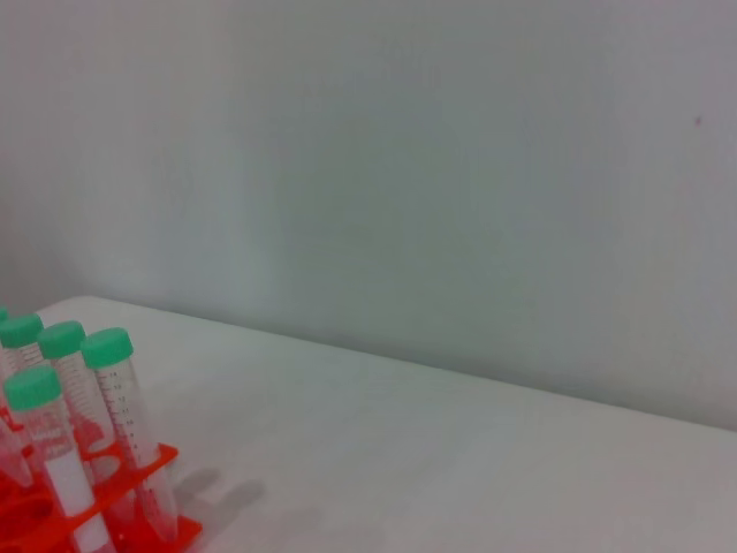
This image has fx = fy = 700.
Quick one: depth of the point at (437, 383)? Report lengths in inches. 18.2 inches
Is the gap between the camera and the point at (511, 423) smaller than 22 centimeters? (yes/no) No
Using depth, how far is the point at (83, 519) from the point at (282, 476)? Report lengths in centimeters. 11.8 centimeters
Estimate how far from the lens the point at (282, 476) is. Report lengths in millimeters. 393 millimeters
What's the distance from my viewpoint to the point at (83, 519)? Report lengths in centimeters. 30.0 centimeters
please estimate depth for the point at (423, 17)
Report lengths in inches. 15.9 inches
